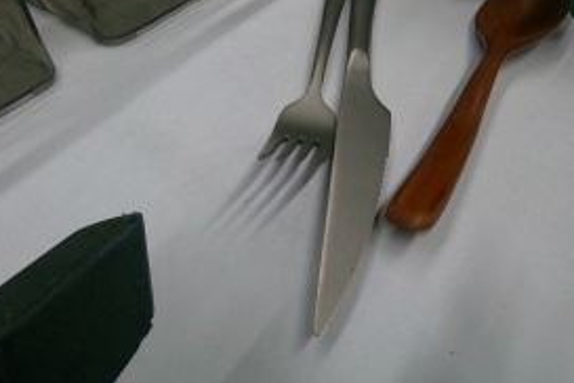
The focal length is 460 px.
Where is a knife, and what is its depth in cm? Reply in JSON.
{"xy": [362, 116], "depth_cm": 18.0}
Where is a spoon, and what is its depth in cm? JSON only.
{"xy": [524, 11], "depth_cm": 21.9}
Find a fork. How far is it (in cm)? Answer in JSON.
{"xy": [305, 121], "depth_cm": 18.0}
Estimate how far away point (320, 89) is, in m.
0.19
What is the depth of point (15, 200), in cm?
15.0
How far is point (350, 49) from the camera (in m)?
0.21
